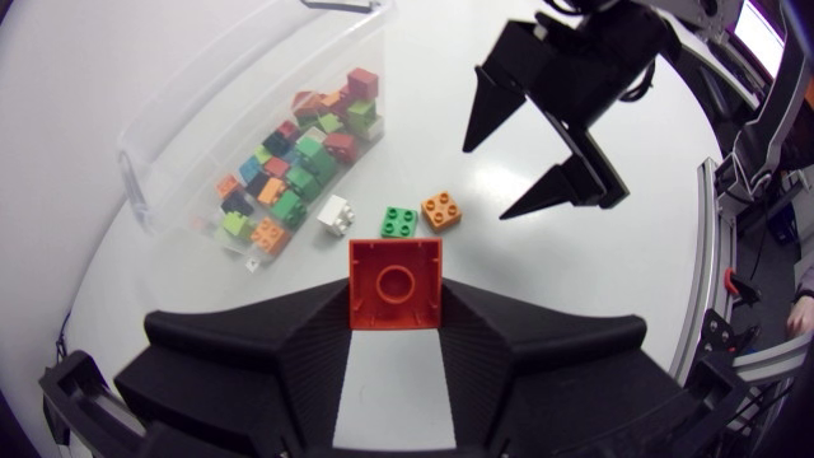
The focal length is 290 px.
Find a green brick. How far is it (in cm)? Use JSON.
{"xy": [400, 222], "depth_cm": 28.8}
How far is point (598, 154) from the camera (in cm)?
15.8
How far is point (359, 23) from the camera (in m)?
0.200
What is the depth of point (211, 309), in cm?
28.2
